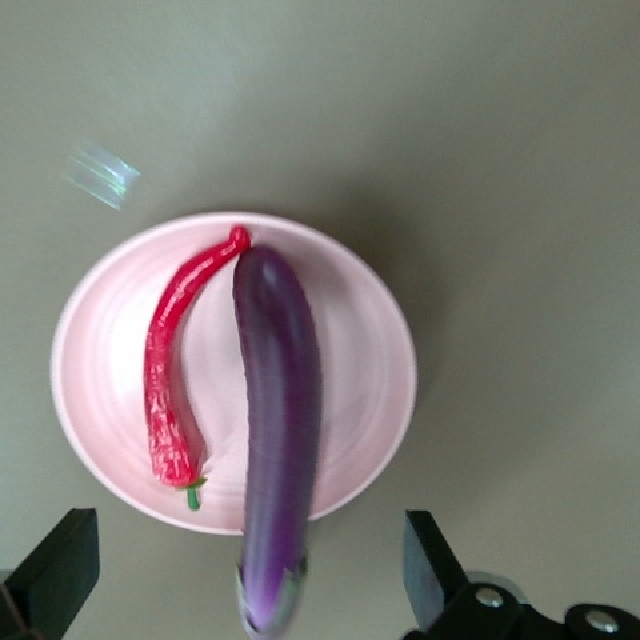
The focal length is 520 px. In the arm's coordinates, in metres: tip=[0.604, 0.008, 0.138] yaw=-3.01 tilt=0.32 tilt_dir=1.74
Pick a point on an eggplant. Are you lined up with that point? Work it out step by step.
Eggplant: at (279, 350)
Spot straight below the gripper: (260, 380)
Error right in the image ≈ 0.009 m
Error up in the image ≈ 0.016 m
Image right, in the arm's axes = (cos(yaw), sin(yaw)) = (cos(-3.01), sin(-3.01)) = (-0.991, -0.131)
Image up, in the arm's axes = (-sin(yaw), cos(yaw)) = (0.131, -0.991)
Move = error right · image right + error up · image up = 0.009 · (-0.991, -0.131) + 0.016 · (0.131, -0.991) = (-0.007, -0.017) m
Target = tip + move = (0.604, 0.008) + (-0.007, -0.017) = (0.597, -0.009) m
Length of the move = √((-0.007)² + (-0.017)²) = 0.018 m
Lined up (within 0.02 m)? 0.018 < 0.02, so yes
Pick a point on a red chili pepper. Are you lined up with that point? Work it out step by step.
Red chili pepper: at (176, 446)
Spot straight below the gripper: (260, 380)
Error right in the image ≈ -0.051 m
Error up in the image ≈ -0.055 m
Image right, in the arm's axes = (cos(yaw), sin(yaw)) = (cos(-3.01), sin(-3.01)) = (-0.991, -0.131)
Image up, in the arm's axes = (-sin(yaw), cos(yaw)) = (0.131, -0.991)
Move = error right · image right + error up · image up = -0.051 · (-0.991, -0.131) + (-0.055) · (0.131, -0.991) = (0.043, 0.061) m
Target = tip + move = (0.604, 0.008) + (0.043, 0.061) = (0.647, 0.069) m
Length of the move = √(0.043² + 0.061²) = 0.075 m
Lined up (within 0.02 m)? 0.075 ≥ 0.02, so no
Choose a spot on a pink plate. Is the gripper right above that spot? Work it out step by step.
Pink plate: at (363, 332)
Spot straight below the gripper: (260, 380)
Error right in the image ≈ 0.056 m
Error up in the image ≈ 0.004 m
Image right, in the arm's axes = (cos(yaw), sin(yaw)) = (cos(-3.01), sin(-3.01)) = (-0.991, -0.131)
Image up, in the arm's axes = (-sin(yaw), cos(yaw)) = (0.131, -0.991)
Move = error right · image right + error up · image up = 0.056 · (-0.991, -0.131) + 0.004 · (0.131, -0.991) = (-0.055, -0.011) m
Target = tip + move = (0.604, 0.008) + (-0.055, -0.011) = (0.549, -0.003) m
Length of the move = √((-0.055)² + (-0.011)²) = 0.056 m
Lined up (within 0.02 m)? 0.056 ≥ 0.02, so no
